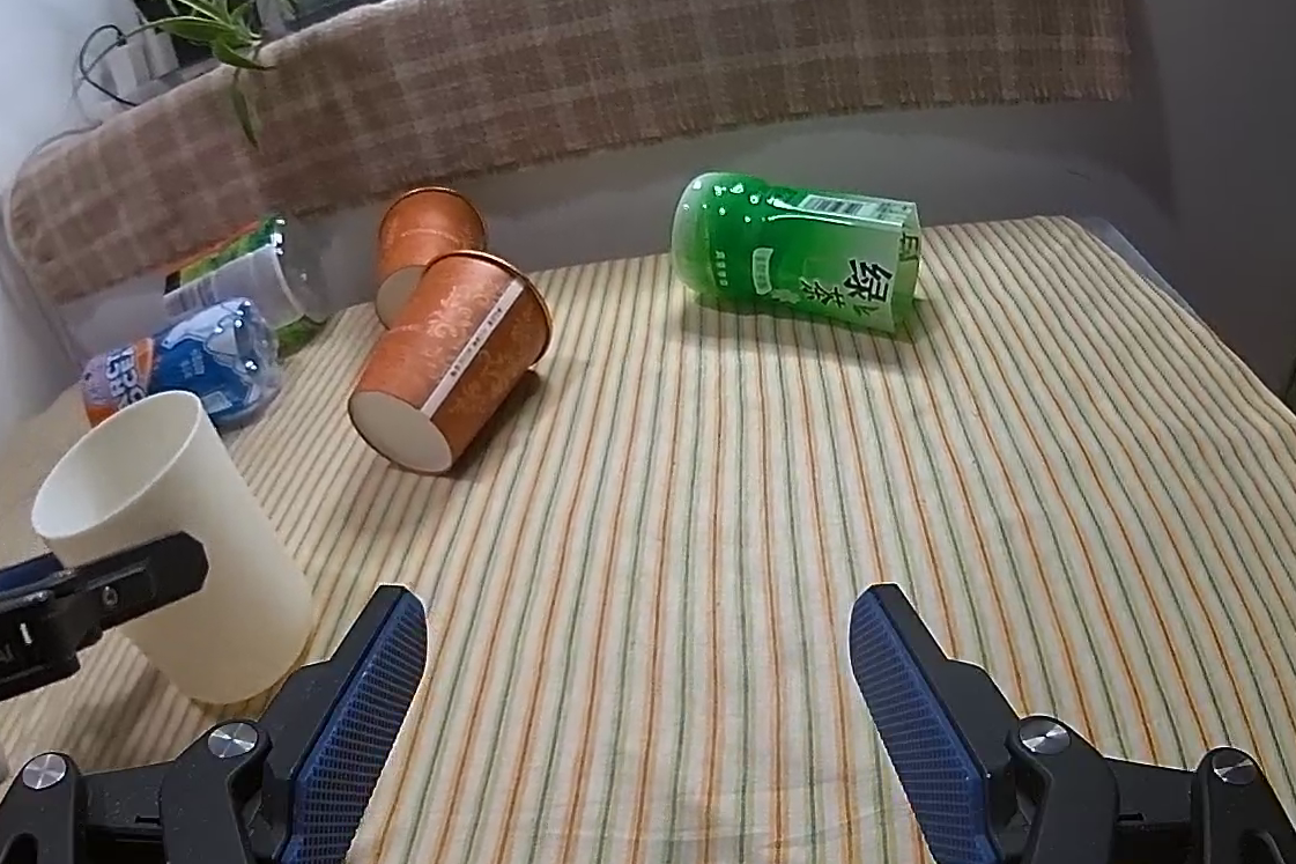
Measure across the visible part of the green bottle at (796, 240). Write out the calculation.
Real size ≈ 5.9 cm
Edge pixels: (786, 308), (805, 189)
Apparent size = √((805 − 786)² + (308 − 189)²) = 121 px
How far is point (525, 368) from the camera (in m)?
0.328
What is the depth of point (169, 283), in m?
0.396
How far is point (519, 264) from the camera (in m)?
0.482
